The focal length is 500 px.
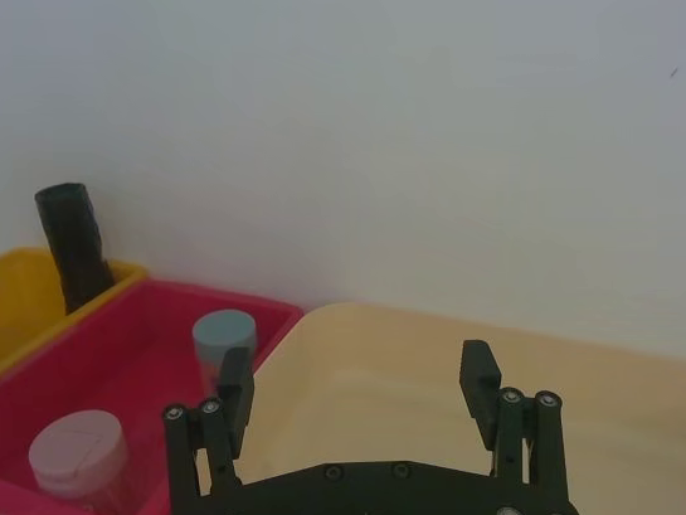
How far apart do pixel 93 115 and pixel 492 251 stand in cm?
37.6

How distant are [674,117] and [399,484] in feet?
0.981

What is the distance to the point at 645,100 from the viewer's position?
0.302 m

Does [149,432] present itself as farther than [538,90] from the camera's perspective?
Yes

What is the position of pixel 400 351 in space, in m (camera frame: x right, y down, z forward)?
(0.051, 0.084, 0.439)

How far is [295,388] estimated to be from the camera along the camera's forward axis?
0.412 m

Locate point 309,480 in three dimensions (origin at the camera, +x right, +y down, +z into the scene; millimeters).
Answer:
(-8, 51, 112)

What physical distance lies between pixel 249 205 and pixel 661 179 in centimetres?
31.4

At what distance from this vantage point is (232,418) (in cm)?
14.7

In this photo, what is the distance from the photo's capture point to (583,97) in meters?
0.314

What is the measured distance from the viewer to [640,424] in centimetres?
38.0

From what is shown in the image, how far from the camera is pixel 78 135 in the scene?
0.470 m

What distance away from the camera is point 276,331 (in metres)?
0.443

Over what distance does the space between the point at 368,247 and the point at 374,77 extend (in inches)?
5.36

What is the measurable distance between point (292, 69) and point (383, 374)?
270 millimetres

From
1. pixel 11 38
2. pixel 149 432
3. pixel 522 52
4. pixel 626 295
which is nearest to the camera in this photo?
pixel 522 52

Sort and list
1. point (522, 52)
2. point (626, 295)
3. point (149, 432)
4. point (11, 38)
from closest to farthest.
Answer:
point (522, 52), point (626, 295), point (149, 432), point (11, 38)

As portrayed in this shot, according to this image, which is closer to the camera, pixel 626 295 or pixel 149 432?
pixel 626 295

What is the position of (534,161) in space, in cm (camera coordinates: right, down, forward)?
(13.1, -6.6, 34.2)

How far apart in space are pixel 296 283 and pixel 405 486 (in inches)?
14.08

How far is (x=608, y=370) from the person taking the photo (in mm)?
381

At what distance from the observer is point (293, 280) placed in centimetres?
46.1

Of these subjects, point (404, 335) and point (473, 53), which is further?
point (404, 335)
